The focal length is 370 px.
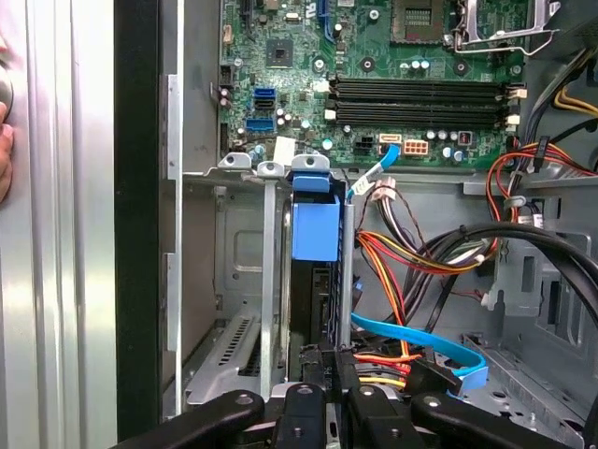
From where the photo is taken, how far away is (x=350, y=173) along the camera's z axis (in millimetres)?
307

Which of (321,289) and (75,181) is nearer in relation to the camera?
(321,289)

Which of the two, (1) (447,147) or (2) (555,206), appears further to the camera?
(1) (447,147)

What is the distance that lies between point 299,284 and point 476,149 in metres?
0.21

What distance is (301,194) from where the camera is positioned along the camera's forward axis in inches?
6.73

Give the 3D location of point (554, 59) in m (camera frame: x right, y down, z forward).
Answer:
(0.210, -0.139, 0.300)

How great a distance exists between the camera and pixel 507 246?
0.865 ft

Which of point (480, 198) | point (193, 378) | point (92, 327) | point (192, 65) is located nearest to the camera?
point (193, 378)

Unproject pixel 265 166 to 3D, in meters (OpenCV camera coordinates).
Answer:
(-0.015, -0.028, 0.166)

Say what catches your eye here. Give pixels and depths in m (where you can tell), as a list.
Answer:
- disk (313, 225): 0.169 m
- blue data cable (420, 341)

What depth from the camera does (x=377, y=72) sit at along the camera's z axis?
29.6 centimetres

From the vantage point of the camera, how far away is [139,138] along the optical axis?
0.498ft

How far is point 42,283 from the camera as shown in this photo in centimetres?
33.6

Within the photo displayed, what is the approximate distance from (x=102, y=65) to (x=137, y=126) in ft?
0.73

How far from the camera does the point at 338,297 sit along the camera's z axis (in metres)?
0.18

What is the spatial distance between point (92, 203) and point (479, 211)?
340mm

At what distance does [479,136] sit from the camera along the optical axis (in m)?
0.30
